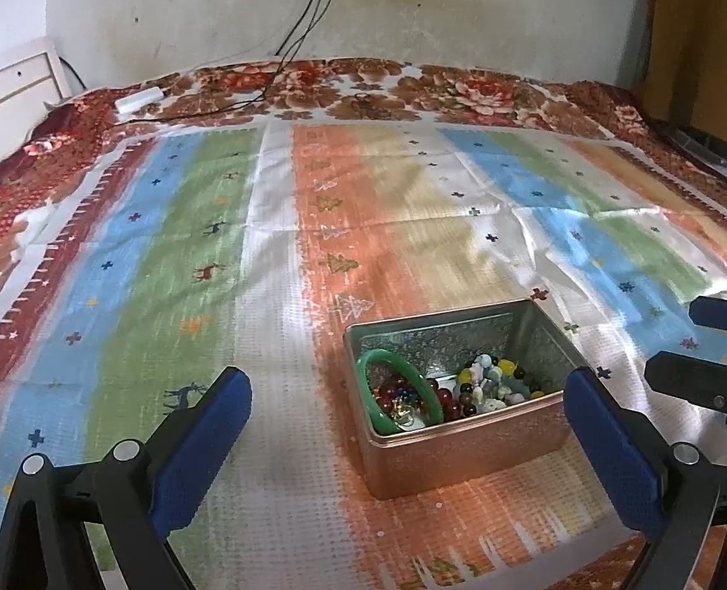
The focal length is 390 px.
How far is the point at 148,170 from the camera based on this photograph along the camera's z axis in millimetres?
584

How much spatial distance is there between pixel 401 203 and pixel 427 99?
60.2 cm

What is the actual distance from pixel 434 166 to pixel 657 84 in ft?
3.295

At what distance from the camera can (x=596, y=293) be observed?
379mm

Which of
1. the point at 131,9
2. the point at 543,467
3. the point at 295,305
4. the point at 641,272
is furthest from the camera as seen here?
the point at 131,9

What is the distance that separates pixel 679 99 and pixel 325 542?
147.5 centimetres

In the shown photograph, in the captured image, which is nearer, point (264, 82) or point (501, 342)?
point (501, 342)

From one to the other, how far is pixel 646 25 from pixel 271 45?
1420 millimetres

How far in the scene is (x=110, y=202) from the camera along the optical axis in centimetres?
49.7

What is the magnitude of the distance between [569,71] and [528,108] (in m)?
0.390

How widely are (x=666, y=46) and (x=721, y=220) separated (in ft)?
2.400

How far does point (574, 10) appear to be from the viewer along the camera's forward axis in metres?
0.936

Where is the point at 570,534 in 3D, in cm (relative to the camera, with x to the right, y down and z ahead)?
(11.8, 14.9, 17.7)

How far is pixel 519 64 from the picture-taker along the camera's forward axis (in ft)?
3.526

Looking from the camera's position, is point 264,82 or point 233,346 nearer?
point 233,346

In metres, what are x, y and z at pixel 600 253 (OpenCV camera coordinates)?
(0.318, -0.052, 0.451)

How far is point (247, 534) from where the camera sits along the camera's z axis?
18.8cm

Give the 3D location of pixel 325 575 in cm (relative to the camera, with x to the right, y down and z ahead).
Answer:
(-2.5, 15.4, 17.2)

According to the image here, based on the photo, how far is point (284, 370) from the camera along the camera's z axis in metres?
0.295

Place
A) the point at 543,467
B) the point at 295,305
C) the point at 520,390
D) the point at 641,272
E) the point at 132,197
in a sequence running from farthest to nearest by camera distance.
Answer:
the point at 132,197 → the point at 641,272 → the point at 295,305 → the point at 520,390 → the point at 543,467

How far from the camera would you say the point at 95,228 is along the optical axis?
1.445 ft

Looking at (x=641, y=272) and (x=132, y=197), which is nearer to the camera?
(x=641, y=272)

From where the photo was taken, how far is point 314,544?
0.188 m
